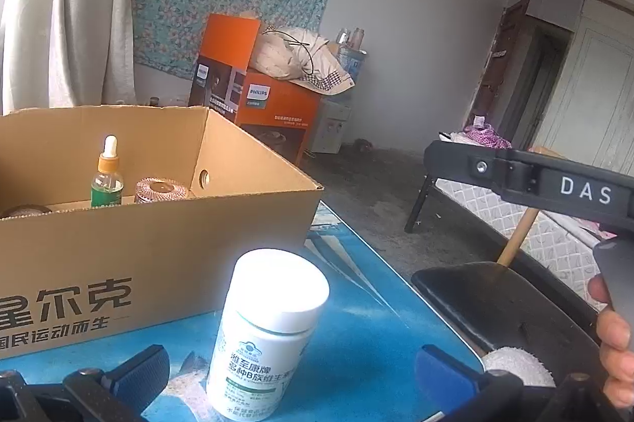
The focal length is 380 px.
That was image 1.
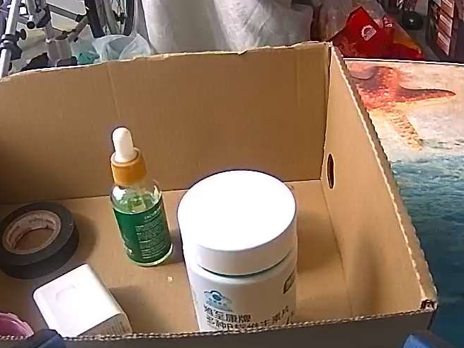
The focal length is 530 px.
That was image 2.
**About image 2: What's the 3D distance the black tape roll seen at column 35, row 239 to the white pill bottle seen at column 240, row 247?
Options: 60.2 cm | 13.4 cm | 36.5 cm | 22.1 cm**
22.1 cm

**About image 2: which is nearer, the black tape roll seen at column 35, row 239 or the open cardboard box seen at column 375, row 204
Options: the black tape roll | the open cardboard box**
the open cardboard box

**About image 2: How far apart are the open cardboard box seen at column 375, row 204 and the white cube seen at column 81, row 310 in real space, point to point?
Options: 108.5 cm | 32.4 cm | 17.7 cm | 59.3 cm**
17.7 cm

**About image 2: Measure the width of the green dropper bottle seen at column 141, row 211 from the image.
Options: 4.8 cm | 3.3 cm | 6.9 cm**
3.3 cm

